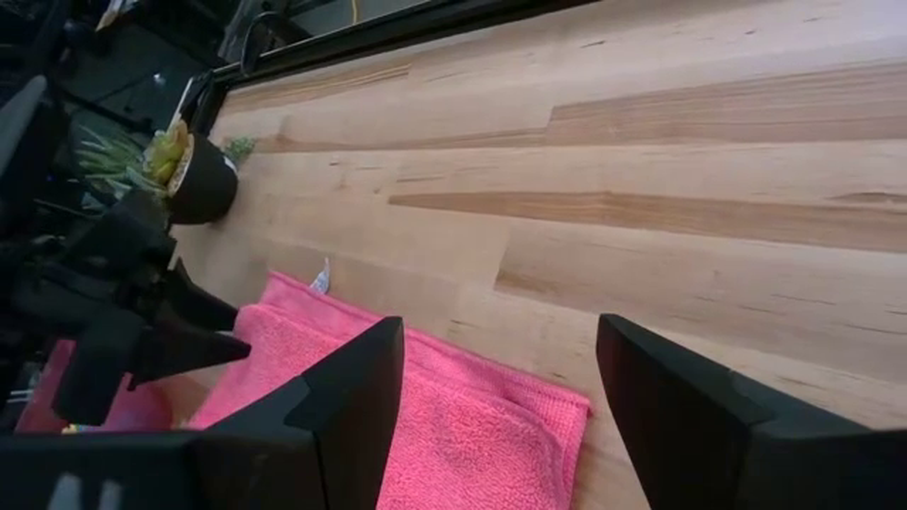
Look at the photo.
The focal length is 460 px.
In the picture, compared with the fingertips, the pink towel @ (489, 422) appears lower.
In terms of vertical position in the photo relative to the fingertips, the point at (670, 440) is further down.
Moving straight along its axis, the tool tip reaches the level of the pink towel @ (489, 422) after 92 millimeters.
